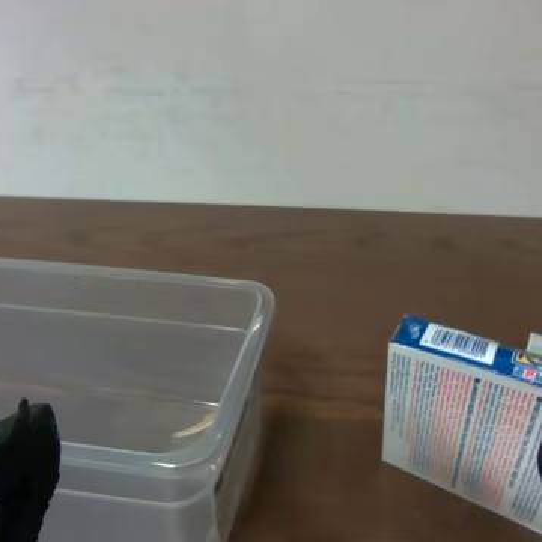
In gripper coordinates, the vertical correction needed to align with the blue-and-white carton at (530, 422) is 0.082 m down.
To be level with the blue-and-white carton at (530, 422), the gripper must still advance 0.099 m.
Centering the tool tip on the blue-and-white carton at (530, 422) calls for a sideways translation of 0.104 m to the right.
